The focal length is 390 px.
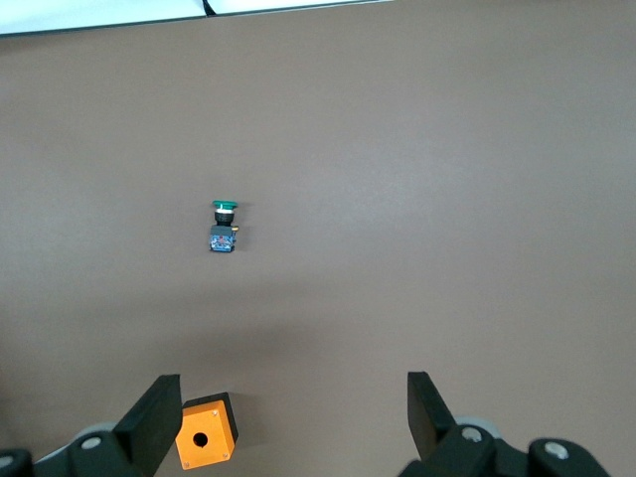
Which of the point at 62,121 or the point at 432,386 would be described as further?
the point at 62,121

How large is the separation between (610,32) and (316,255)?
0.583 m

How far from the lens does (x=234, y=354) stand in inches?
24.43

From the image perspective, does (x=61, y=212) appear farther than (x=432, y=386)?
Yes

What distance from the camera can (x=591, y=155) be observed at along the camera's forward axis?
609 millimetres

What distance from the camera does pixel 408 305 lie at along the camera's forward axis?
0.618m

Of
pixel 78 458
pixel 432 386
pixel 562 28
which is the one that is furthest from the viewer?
pixel 562 28

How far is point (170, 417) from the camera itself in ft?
0.454

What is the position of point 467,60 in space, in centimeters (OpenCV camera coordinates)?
(23.3, -28.5, 60.4)

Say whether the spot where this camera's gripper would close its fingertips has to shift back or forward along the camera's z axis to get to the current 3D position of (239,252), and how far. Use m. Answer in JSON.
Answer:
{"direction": "forward", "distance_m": 0.452}

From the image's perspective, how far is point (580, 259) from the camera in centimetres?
61.4

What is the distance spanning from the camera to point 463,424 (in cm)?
11.1

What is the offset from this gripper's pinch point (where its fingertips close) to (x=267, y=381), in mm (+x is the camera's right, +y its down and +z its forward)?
(-75, 169, 458)

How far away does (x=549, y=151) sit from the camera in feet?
1.997

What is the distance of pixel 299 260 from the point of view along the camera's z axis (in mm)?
616

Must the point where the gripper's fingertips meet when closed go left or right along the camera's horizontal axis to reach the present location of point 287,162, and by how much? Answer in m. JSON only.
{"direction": "left", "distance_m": 0.041}

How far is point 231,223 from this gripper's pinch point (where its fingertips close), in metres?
0.460

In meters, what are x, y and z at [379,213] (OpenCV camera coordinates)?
(0.093, -0.043, 0.613)

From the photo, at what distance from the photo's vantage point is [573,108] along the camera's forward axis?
1.990ft

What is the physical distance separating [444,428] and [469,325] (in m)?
0.551

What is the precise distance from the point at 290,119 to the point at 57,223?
41.1 centimetres

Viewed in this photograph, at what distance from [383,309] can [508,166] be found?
304mm

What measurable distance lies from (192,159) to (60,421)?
481 mm

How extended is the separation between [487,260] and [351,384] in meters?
0.296

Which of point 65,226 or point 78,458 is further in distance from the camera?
point 65,226

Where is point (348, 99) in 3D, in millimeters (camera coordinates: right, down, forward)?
(44, -222, 607)

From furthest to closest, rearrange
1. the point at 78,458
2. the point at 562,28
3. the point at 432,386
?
the point at 562,28
the point at 432,386
the point at 78,458
